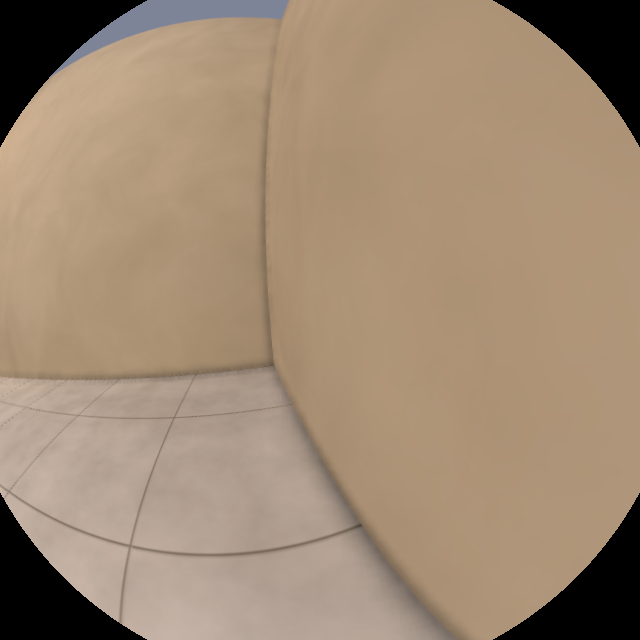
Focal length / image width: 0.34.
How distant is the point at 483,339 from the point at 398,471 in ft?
0.373

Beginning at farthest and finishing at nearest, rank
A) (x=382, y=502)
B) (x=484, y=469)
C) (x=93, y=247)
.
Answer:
(x=93, y=247), (x=382, y=502), (x=484, y=469)

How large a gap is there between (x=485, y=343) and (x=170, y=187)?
93.2cm

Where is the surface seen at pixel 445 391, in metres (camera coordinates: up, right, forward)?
(-0.034, 0.060, 0.089)

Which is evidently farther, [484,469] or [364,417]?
[364,417]

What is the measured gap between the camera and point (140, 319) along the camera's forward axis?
597 mm

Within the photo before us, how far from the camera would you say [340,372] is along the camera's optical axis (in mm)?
210

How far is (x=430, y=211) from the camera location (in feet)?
0.284

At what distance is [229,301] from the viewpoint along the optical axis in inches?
27.83

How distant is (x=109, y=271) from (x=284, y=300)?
2.345 ft

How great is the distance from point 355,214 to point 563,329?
150 millimetres

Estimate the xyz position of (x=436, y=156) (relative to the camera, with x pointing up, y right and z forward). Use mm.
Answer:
(77, 55, 73)

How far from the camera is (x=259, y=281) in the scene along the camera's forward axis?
2.408 feet

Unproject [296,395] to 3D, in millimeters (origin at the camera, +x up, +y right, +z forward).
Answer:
(-159, -49, 441)

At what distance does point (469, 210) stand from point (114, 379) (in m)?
1.038

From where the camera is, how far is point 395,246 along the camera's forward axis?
11.6 centimetres

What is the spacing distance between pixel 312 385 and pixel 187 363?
0.593 m

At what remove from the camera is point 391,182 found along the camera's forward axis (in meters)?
0.107

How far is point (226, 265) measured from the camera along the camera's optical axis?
68.8 cm

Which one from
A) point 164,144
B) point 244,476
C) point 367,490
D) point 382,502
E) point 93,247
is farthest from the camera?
point 164,144

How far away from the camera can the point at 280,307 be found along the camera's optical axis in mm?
515

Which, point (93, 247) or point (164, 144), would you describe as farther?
point (164, 144)

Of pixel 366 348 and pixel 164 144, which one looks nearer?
pixel 366 348
